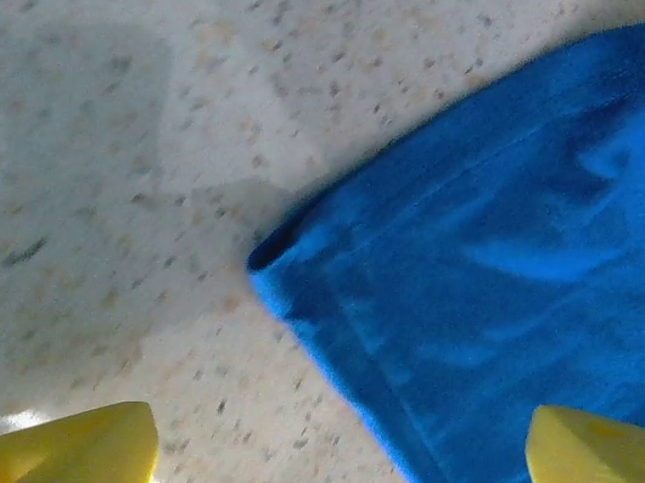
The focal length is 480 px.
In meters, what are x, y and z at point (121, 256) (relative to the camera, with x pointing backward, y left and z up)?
(-0.100, 0.042, -0.003)

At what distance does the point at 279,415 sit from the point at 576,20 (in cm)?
13.9

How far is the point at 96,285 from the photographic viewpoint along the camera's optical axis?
0.100 metres

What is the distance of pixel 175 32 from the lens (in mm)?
93

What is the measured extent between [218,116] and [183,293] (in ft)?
0.131

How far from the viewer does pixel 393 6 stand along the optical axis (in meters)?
0.110

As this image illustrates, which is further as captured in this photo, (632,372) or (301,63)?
(632,372)

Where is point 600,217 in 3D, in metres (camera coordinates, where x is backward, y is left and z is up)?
(-0.152, -0.091, 0.008)

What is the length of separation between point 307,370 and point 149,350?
42mm

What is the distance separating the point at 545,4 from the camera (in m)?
0.127

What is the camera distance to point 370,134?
0.116 meters

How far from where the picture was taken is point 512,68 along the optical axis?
12.9 cm

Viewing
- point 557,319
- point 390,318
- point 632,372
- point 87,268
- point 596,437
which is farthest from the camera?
point 632,372

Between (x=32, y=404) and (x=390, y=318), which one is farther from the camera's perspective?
(x=390, y=318)

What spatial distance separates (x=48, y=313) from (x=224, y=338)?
0.125ft

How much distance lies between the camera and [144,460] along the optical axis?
8.9 centimetres

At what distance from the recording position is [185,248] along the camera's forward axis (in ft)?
0.345

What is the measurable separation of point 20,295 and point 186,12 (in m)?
0.064

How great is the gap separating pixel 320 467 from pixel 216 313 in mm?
63

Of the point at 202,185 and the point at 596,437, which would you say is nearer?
the point at 596,437

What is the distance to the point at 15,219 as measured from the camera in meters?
0.090

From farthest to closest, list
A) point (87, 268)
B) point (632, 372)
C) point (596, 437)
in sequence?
point (632, 372)
point (87, 268)
point (596, 437)

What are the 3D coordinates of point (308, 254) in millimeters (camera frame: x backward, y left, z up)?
(-112, 3, -3)
